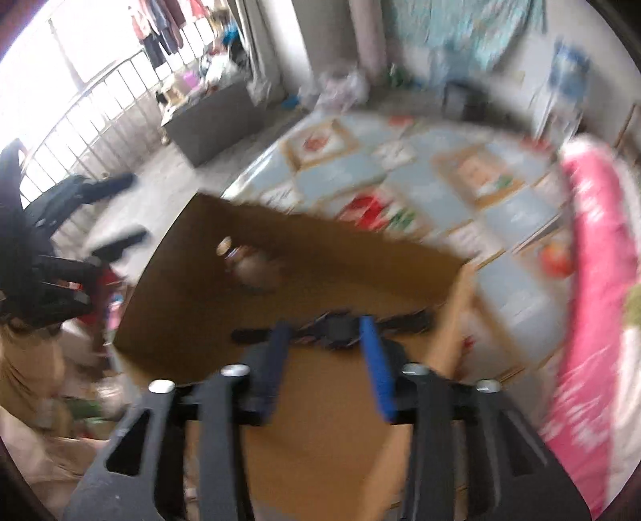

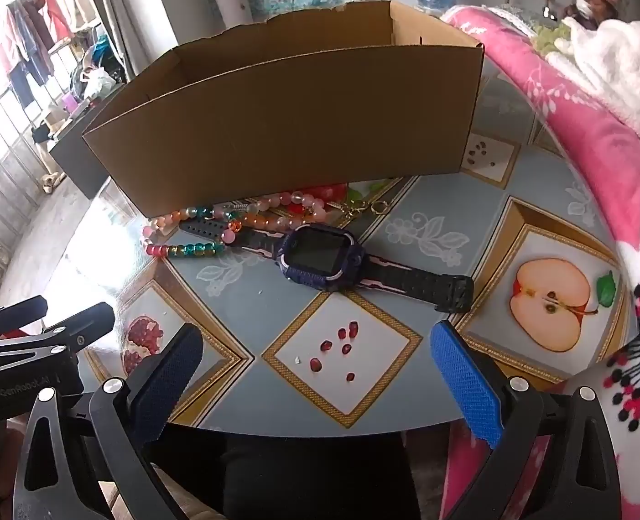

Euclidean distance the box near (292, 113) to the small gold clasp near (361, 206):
81 mm
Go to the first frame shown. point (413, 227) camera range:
303 mm
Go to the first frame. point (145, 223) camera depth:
1174 mm
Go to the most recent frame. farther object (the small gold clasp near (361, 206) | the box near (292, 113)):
the small gold clasp
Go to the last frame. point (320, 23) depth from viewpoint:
253 mm
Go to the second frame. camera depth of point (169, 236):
235 mm
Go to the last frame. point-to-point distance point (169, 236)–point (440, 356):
239 mm
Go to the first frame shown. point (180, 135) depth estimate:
1130 mm
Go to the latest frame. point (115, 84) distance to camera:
979 mm
